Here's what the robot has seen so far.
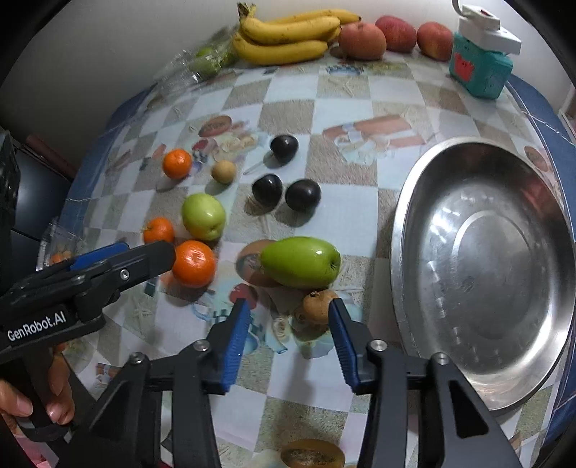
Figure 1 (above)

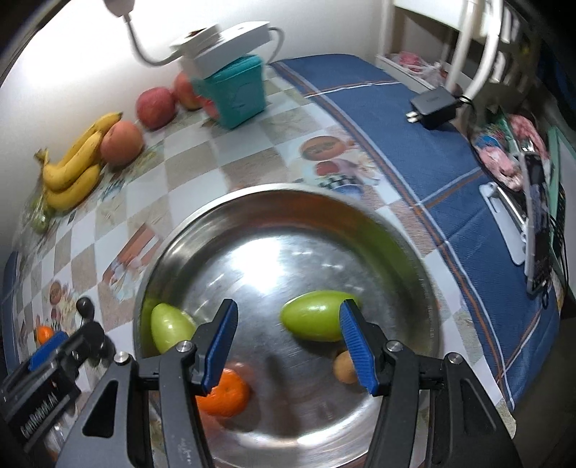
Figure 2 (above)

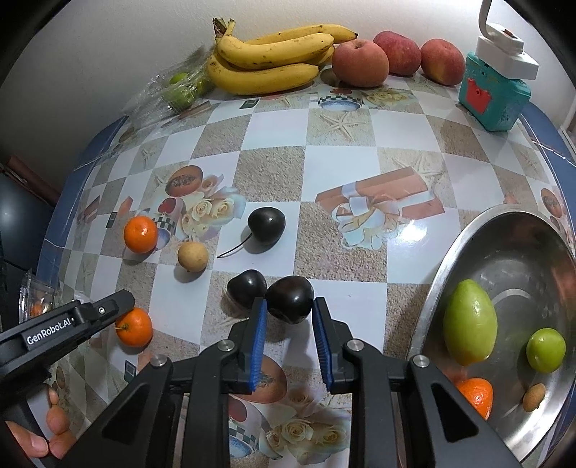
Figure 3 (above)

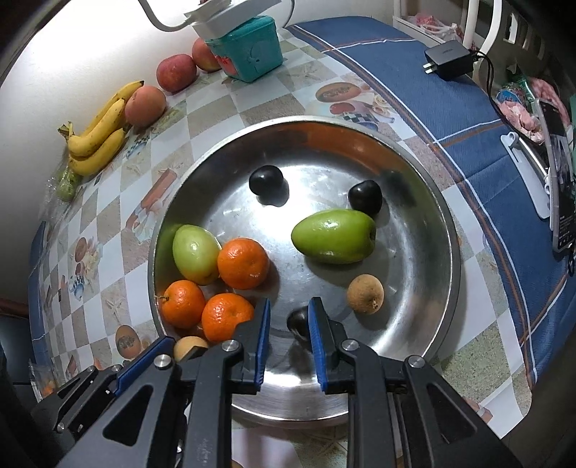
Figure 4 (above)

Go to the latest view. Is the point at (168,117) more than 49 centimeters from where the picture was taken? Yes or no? No.
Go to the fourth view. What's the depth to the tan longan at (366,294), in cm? 12.9 centimeters.
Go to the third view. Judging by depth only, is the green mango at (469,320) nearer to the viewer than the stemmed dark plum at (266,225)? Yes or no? Yes.
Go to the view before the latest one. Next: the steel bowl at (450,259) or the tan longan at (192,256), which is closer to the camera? The steel bowl.
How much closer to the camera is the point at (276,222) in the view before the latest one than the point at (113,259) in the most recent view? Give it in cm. 6.5 centimeters.
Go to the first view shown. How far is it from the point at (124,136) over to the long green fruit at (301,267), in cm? 49.4 centimeters.
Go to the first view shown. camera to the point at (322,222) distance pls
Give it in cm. 17.9 centimeters.
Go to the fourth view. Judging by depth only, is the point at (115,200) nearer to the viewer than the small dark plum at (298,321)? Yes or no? No.
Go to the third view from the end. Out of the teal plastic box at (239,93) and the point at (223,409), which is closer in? The point at (223,409).
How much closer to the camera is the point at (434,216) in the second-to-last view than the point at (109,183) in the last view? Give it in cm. 11.6 centimeters.
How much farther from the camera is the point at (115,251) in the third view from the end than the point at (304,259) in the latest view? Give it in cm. 3.8 centimeters.
